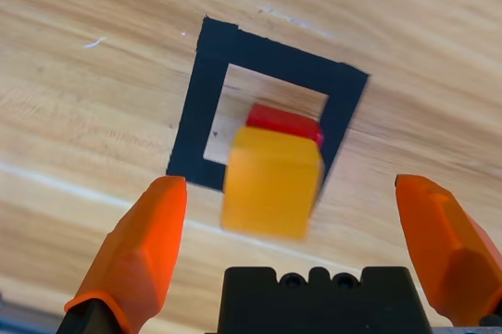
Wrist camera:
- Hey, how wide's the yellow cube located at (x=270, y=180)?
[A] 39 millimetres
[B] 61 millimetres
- A
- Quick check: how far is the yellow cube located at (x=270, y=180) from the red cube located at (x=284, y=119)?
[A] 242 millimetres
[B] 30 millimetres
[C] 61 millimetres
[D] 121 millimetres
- C
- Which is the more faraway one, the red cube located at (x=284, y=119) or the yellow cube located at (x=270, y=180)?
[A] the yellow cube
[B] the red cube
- B
